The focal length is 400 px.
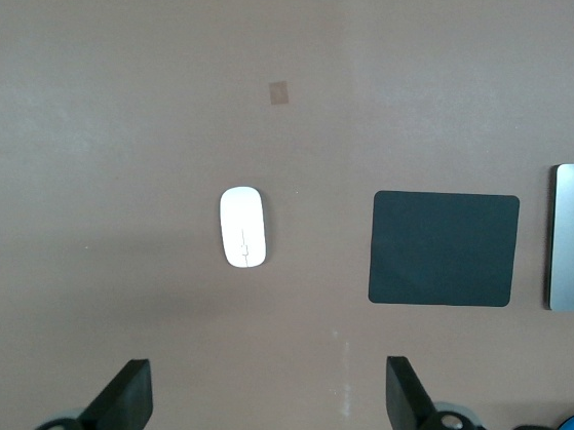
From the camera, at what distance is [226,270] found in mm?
571

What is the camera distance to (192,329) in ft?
1.911

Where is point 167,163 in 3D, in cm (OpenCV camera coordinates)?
(-16.5, -7.1, 55.5)

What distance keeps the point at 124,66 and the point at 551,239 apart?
642 mm

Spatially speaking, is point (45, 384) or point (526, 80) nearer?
point (526, 80)

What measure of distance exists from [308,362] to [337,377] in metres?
0.048

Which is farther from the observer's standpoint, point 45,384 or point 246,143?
point 45,384

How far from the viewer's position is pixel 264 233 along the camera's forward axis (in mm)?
557

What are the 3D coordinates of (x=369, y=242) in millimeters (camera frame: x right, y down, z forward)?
(117, 39, 562)

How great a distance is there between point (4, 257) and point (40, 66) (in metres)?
0.273

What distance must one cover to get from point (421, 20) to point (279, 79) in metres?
0.206

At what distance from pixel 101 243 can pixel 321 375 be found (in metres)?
0.373

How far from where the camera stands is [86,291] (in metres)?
0.579

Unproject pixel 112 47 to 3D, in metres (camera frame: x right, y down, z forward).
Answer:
(-0.235, -0.225, 0.537)

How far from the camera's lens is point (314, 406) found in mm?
593

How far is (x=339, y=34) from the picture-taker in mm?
530

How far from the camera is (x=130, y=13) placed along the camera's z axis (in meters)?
0.531

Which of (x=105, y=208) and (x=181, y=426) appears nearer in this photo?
(x=105, y=208)

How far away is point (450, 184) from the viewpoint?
550 millimetres

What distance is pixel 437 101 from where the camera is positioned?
0.538 m

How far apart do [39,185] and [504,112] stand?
0.655 m
